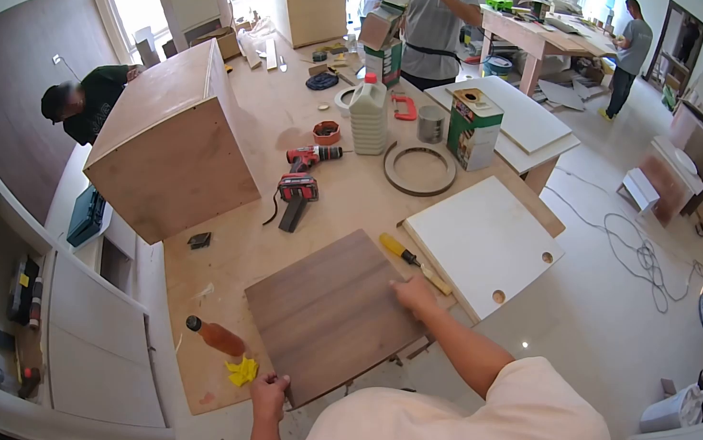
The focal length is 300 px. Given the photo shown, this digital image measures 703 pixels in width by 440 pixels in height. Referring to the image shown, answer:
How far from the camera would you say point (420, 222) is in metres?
0.80

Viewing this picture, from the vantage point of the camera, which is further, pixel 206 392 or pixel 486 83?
pixel 486 83

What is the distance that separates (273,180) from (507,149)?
88.5cm

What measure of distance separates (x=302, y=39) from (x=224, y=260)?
4.868 ft

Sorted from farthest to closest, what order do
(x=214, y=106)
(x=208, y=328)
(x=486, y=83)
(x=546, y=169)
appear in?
(x=486, y=83) > (x=546, y=169) > (x=214, y=106) > (x=208, y=328)

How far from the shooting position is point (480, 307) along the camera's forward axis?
64.7 cm

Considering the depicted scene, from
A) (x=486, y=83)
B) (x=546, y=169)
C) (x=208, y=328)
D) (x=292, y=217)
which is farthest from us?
(x=486, y=83)

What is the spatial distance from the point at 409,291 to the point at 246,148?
0.86 meters

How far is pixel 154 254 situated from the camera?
1800mm

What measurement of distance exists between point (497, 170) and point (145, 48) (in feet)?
11.96

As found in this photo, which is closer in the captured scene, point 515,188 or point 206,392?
point 206,392

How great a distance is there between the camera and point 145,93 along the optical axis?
748mm

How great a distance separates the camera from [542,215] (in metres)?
0.77

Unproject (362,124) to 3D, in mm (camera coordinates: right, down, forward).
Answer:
(32, -304, 903)

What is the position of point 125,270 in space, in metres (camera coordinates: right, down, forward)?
(-1.597, 0.340, 1.593)

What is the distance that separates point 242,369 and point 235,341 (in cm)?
8.1

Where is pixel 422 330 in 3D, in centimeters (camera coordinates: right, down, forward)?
(15.3, 24.1, 59.6)

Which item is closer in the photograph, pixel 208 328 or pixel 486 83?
pixel 208 328

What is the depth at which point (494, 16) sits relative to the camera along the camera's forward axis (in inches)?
83.60

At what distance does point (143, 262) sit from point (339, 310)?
75.20 inches

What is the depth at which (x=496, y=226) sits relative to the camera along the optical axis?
748 mm

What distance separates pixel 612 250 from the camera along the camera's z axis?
4.576 feet

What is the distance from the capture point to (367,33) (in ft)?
3.28
